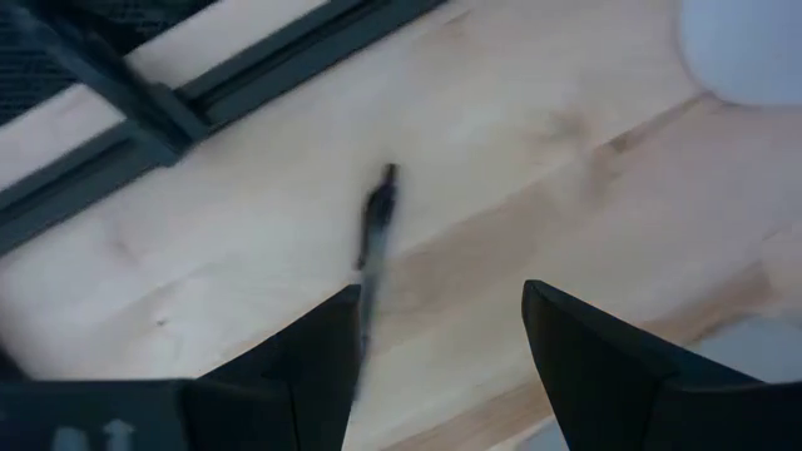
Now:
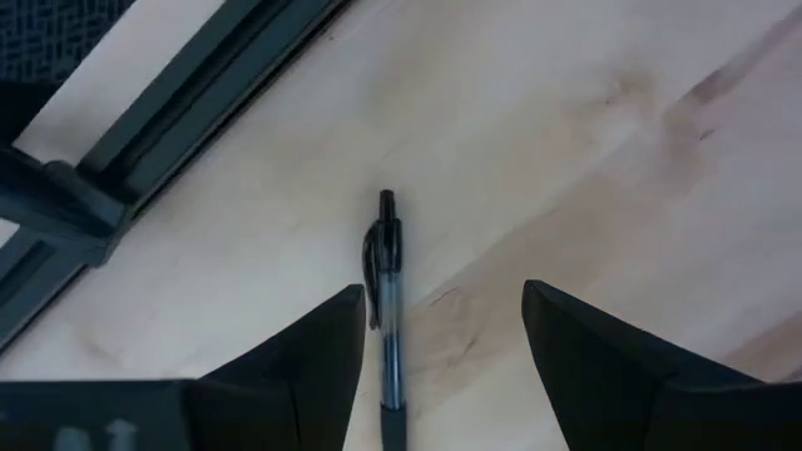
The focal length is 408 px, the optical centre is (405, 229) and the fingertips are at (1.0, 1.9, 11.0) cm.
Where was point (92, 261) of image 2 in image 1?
[165, 161]
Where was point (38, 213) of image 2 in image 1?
[139, 114]
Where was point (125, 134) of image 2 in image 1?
[215, 79]
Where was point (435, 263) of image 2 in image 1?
[413, 228]
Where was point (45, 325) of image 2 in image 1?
[92, 213]
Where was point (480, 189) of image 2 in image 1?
[456, 179]
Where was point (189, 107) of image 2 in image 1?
[265, 73]
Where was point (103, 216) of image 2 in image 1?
[185, 129]
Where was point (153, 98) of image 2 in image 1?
[240, 60]
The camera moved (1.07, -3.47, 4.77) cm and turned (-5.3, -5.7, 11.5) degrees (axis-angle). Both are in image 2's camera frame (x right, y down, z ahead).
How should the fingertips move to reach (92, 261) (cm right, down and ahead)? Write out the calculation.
In image 1: (165, 161)
Lens distortion: small
Corrected for the turn = (165, 161) rotated by (5.3, 5.7, -11.5) degrees = (202, 170)
Shift in x = 202 − 92 = 110 px
Pixels from centre = 202 − 405 = -203 px
Depth = (focal length × move right − pixels from centre × move ahead) ÷ shift = (408 × 1.07 − (-203) × 4.77) ÷ 110 = (436.56 − (-968.31)) ÷ 110 = 1404.87 ÷ 110 = 12.8 cm
Right of the camera ≈ -10.0 cm
Down from the camera ≈ 1.0 cm
From the fingertips = (right, down, depth) − fingertips = (-10.0, 1.0, 12.8) − (1.0, 1.9, 11.0) = (-11.0, -0.9, 1.8) cm
Between the fingers? no
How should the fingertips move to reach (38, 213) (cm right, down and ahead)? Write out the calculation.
In image 1: (139, 114)
Lens distortion: small
Corrected for the turn = (139, 114) rotated by (5.3, 5.7, -11.5) degrees = (168, 131)
Shift in x = 168 − 38 = 130 px
Pixels from centre = 168 − 405 = -237 px
Depth = (focal length × move right − pixels from centre × move ahead) ÷ shift = (408 × 1.07 − (-237) × 4.77) ÷ 130 = (436.56 − (-1130.49)) ÷ 130 = 1567.05 ÷ 130 = 12.1 cm
Right of the camera ≈ -11.1 cm
Down from the camera ≈ -0.5 cm
From the fingertips = (right, down, depth) − fingertips = (-11.1, -0.5, 12.1) − (1.0, 1.9, 11.0) = (-12.1, -2.4, 1.1) cm
Between the fingers? no
